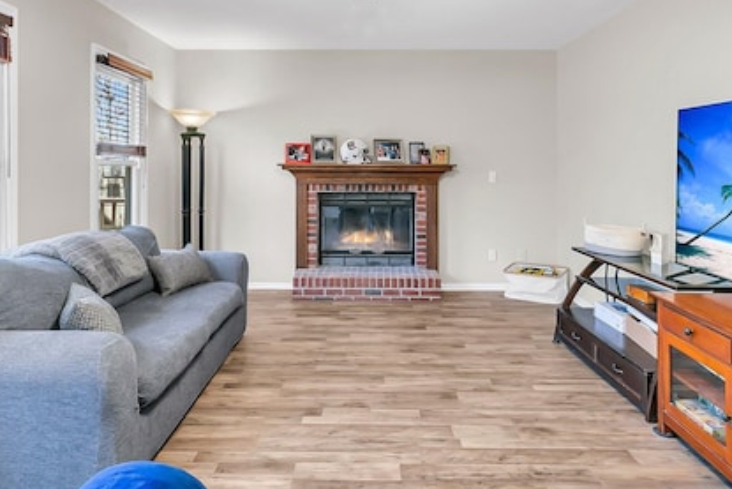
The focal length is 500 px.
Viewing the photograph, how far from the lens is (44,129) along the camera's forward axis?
10.1 ft

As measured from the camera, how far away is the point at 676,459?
230 cm

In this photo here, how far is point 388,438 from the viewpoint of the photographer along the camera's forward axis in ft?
7.98

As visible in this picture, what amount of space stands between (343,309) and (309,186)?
136 cm

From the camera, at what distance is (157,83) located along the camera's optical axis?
15.5ft

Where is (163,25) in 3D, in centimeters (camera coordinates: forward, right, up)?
(420, -177, 191)

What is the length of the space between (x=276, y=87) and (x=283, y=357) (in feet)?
9.66

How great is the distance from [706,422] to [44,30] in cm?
409

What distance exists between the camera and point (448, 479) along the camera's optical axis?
6.99 feet

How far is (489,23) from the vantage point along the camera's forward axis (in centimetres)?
413

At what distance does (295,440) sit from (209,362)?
777 millimetres

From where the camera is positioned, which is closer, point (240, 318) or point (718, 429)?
point (718, 429)

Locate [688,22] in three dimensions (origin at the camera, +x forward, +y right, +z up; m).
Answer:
(3.02, 1.97, 1.36)

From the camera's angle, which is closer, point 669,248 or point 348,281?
point 669,248

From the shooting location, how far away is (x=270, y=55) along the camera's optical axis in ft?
16.7

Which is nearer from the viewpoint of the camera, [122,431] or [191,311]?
[122,431]

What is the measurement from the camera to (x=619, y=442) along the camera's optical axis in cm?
243

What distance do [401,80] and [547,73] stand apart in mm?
1510

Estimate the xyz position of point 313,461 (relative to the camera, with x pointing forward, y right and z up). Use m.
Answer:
(2.24, -0.23, -0.92)

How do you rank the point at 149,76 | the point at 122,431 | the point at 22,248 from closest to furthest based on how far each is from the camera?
the point at 122,431
the point at 22,248
the point at 149,76

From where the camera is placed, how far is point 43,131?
10.0 ft

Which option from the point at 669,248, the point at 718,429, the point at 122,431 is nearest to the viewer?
the point at 122,431

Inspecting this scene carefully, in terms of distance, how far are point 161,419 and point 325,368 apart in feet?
4.02
